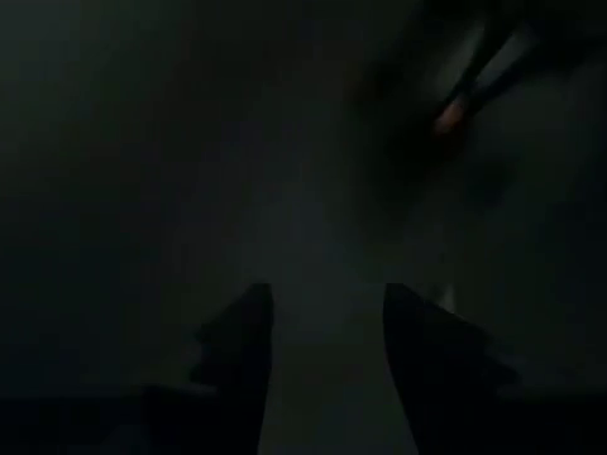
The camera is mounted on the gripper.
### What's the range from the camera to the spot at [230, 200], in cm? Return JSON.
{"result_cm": 27.6}

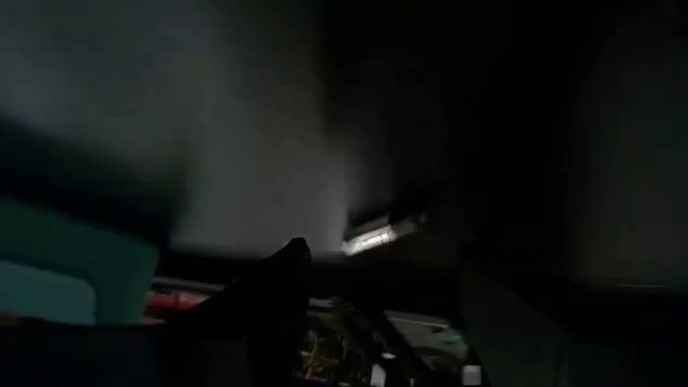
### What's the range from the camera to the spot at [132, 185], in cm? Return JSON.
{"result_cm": 14.9}

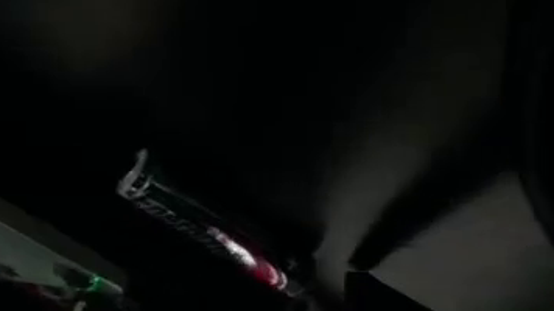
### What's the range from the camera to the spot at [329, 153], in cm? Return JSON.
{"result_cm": 7.9}

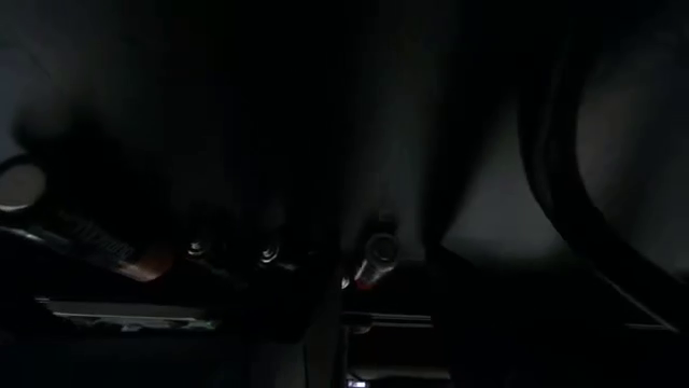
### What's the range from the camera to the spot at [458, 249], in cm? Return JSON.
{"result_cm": 10.7}

